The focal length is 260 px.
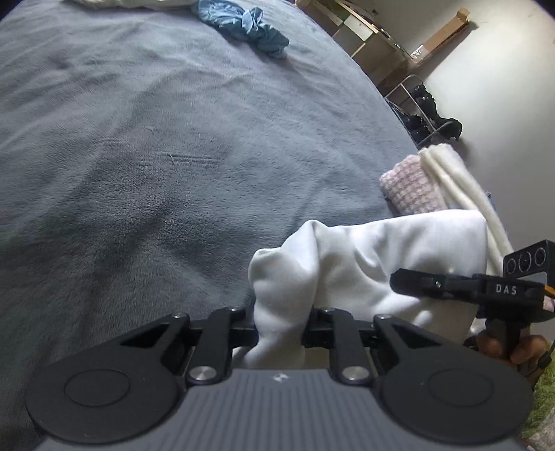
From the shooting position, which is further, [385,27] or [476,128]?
[385,27]

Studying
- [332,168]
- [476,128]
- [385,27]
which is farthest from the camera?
[385,27]

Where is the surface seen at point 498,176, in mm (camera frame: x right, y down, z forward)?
(1406, -399, 1180)

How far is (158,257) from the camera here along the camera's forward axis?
0.661ft

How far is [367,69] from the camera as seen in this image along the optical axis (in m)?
1.515

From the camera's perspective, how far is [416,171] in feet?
1.256

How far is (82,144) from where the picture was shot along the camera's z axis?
19.4 cm

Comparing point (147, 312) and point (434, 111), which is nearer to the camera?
point (147, 312)

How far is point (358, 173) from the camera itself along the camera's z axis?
0.430m

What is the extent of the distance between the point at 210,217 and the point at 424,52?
6.657 ft

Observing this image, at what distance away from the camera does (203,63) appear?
0.344 meters

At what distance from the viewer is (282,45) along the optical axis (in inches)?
18.62

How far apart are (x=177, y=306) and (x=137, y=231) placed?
0.073 meters

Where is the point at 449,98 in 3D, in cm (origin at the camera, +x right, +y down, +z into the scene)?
(119.3, -98.1, 132.7)

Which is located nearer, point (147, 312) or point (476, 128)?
point (147, 312)

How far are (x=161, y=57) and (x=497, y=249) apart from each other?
1.924ft

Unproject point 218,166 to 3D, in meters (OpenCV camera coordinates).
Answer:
(-0.068, -0.079, 0.275)

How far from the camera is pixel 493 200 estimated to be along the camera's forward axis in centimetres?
121.6

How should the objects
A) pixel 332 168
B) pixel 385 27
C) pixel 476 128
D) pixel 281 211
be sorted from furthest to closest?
pixel 385 27, pixel 476 128, pixel 332 168, pixel 281 211

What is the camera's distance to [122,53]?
10.31 inches

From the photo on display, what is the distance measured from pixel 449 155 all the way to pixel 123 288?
483mm

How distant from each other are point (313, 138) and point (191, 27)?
36.2cm

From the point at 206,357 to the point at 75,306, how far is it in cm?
15.8
